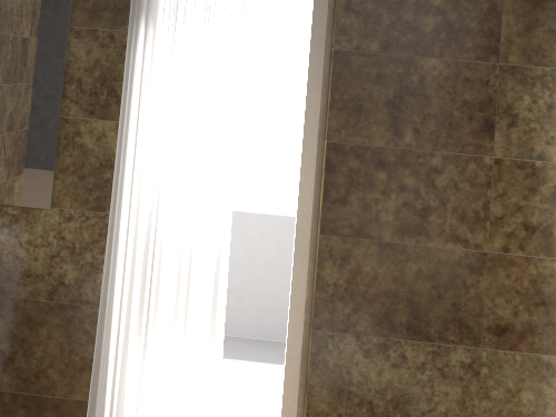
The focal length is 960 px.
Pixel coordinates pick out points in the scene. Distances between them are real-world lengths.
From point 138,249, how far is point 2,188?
1.92 feet

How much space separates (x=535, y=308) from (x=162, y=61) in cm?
168

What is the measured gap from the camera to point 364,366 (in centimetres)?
391

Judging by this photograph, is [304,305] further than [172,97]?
Yes

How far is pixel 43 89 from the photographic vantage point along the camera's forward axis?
3.74 m

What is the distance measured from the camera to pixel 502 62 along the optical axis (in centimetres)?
376

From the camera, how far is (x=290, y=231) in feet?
21.2

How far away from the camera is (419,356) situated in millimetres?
3909

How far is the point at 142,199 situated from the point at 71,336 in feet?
1.95

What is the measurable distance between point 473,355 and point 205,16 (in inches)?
64.1

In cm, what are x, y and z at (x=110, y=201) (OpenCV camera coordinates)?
(-65, -2, 381)

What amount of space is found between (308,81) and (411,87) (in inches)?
16.0

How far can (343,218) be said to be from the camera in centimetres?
384

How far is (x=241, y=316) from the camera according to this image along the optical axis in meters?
6.52

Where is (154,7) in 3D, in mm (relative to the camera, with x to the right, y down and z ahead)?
(-479, -771, 3670)

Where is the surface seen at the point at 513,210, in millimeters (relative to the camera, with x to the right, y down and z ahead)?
(889, -6, 3842)

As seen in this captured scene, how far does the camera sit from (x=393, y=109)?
3781mm

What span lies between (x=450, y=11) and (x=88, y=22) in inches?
56.0

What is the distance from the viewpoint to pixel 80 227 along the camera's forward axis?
12.5 feet
